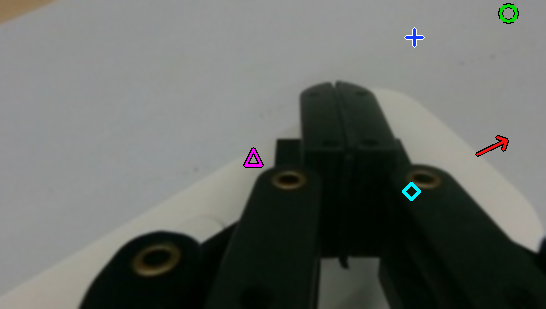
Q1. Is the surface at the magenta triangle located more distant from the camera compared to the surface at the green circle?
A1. no

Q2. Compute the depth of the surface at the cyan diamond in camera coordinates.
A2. roughly 0.066 m

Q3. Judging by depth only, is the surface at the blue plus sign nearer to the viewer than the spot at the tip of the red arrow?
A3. no

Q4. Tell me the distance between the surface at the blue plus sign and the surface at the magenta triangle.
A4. roughly 0.107 m

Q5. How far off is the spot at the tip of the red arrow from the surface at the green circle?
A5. roughly 0.074 m

